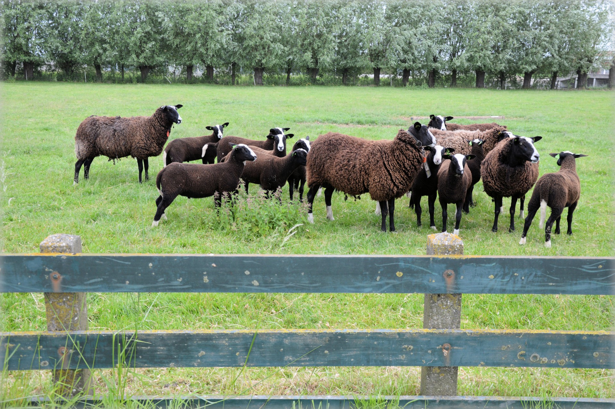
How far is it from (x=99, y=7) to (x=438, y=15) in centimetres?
3604

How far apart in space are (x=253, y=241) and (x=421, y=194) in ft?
12.4

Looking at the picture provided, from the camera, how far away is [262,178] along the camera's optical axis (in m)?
9.29

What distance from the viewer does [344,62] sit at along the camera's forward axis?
177ft

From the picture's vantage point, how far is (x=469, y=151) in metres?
10.3

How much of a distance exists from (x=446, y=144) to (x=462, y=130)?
1176 mm

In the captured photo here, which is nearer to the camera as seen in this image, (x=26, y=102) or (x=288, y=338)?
(x=288, y=338)

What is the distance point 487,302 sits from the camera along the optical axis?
540 centimetres

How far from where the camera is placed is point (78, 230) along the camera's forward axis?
7387 millimetres

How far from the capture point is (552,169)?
12.9 m

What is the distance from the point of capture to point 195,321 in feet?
15.6

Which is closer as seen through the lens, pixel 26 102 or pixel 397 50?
pixel 26 102

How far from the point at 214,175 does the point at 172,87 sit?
36914 mm

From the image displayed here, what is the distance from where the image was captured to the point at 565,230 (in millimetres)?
8641

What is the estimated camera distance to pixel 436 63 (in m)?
51.9

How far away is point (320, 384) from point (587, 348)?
6.18 ft

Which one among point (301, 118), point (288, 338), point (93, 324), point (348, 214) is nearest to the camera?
point (288, 338)

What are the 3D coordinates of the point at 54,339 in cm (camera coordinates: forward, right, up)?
(274, -155, -83)

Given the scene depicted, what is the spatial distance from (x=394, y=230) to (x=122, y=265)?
6298 mm

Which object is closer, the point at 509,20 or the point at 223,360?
the point at 223,360

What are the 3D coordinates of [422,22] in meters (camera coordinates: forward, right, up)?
(49.78, 12.83, 20.35)

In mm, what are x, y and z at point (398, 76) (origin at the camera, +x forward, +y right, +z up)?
(56156, 11447, 16172)

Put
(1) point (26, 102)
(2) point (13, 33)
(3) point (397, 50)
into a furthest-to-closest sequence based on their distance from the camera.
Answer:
1. (3) point (397, 50)
2. (2) point (13, 33)
3. (1) point (26, 102)
